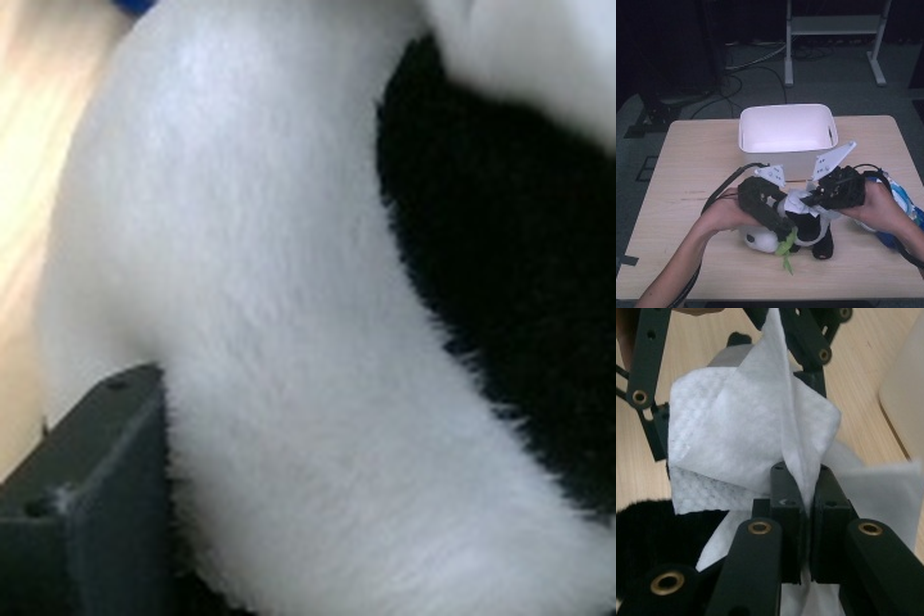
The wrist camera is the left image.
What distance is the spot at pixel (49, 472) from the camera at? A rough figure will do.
~0.08 m
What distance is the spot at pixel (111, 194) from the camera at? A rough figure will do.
~0.12 m
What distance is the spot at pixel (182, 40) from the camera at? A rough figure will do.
~0.11 m
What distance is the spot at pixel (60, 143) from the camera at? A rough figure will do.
~0.29 m
